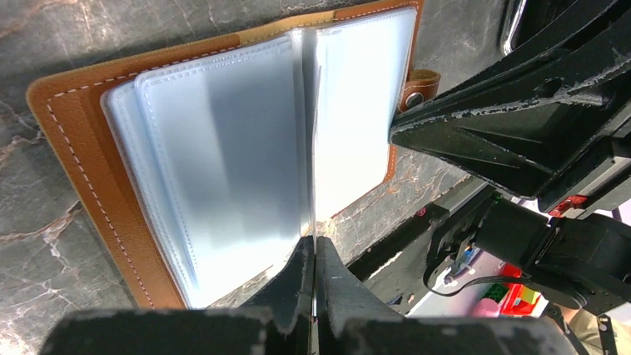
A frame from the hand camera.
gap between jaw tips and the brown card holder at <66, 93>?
3.8 inches.
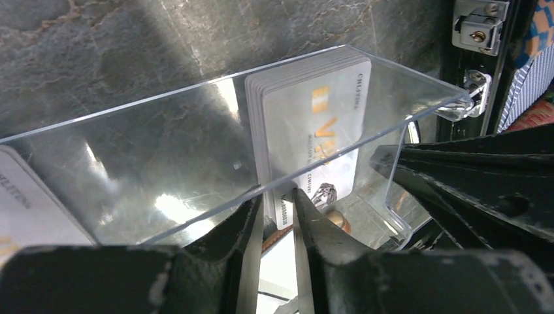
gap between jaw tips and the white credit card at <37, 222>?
4.0 inches.
